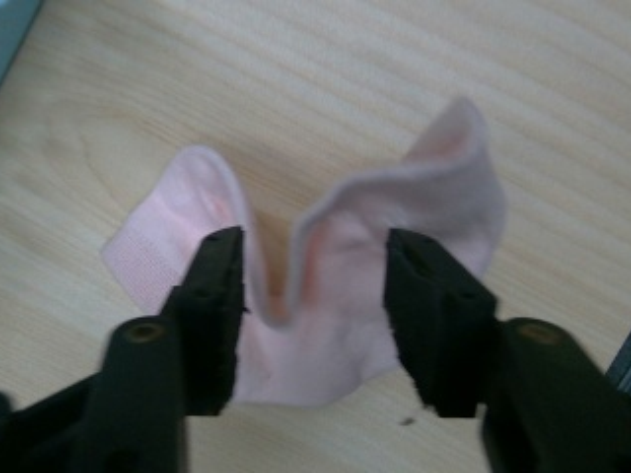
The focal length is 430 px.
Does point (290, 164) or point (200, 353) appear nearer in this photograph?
point (200, 353)

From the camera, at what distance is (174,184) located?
5.68 inches

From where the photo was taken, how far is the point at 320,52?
150 millimetres

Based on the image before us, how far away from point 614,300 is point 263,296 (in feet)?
0.42

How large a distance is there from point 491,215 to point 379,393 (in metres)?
0.08

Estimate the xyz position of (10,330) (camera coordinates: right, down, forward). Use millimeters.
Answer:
(-114, 35, 149)

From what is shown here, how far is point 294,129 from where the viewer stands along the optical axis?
151mm

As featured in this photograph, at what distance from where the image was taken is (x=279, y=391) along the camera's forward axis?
0.512ft

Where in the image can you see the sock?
[442, 198]

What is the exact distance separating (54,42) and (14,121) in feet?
0.10

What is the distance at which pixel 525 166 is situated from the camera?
15.9 cm

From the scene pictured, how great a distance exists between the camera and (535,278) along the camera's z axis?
0.16 m

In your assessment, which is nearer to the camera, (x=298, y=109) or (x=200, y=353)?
(x=200, y=353)

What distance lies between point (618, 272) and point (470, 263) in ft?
0.19

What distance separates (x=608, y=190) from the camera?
162 millimetres

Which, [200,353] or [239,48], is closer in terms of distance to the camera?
[200,353]

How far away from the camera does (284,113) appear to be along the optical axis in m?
0.15

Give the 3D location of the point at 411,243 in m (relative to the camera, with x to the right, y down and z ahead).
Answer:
(0.021, 0.002, 0.096)
